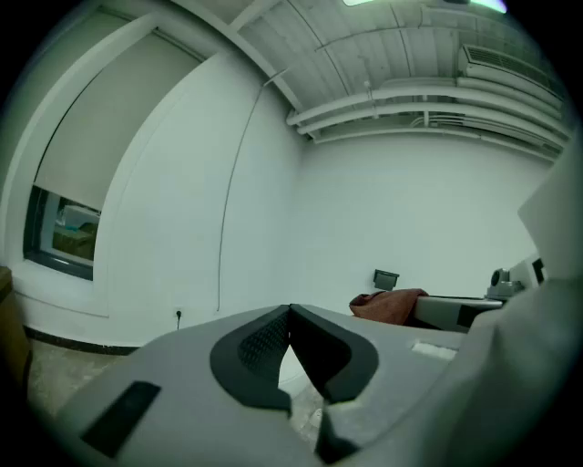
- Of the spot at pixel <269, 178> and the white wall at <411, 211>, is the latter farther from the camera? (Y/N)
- N.
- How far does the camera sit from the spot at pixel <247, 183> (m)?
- ~1.192 m.
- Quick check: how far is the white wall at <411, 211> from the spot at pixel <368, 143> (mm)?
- ~921 mm.
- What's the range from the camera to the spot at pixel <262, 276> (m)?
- ~1.460 m.
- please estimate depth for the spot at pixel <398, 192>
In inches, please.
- ~41.0 in.
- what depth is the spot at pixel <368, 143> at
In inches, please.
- ~50.9 in.
